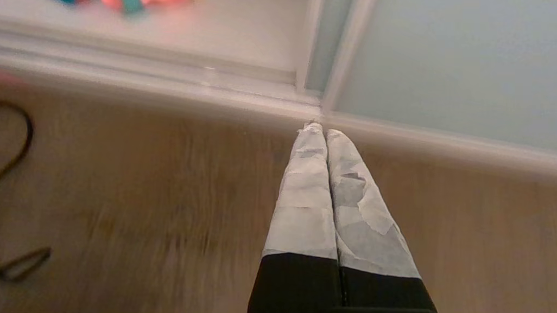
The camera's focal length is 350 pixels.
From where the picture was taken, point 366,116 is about 72.2 cm away.
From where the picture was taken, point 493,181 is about 81.3 cm away.
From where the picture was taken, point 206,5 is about 82.4 cm away.
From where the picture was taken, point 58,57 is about 75.6 cm away.
